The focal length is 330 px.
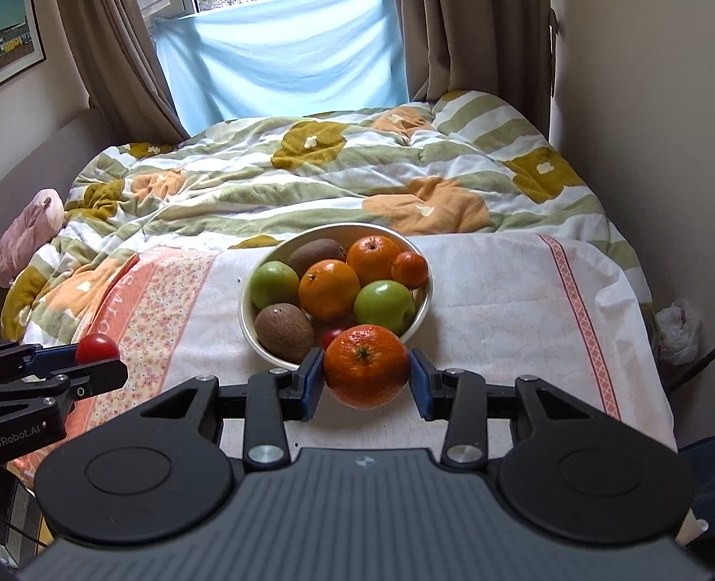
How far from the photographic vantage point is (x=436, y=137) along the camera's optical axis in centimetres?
86.4

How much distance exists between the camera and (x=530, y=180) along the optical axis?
74.8cm

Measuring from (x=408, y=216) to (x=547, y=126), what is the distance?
95.4cm

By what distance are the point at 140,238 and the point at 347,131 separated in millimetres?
709

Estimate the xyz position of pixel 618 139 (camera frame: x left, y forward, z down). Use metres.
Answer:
(-0.779, 0.706, -0.440)

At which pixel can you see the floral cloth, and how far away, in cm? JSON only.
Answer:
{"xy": [495, 292], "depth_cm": 34.0}

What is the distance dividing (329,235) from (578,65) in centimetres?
112.8

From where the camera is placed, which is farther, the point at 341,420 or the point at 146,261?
the point at 146,261

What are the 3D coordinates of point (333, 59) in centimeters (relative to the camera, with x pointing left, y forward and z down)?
(10.7, 121.9, -100.1)

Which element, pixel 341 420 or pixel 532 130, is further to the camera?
pixel 532 130

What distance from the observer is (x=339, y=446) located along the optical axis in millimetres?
259

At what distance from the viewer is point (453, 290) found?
35.1 centimetres

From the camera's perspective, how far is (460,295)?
346 mm

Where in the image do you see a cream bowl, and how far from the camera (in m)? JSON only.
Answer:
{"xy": [251, 335], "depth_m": 0.307}

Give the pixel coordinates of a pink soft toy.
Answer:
[29, 228]

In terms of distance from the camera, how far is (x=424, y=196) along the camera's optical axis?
76.8cm

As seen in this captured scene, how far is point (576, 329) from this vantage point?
291mm

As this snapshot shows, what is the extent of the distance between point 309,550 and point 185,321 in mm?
394

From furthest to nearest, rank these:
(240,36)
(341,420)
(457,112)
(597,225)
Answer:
(240,36)
(457,112)
(597,225)
(341,420)

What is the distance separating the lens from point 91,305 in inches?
26.77
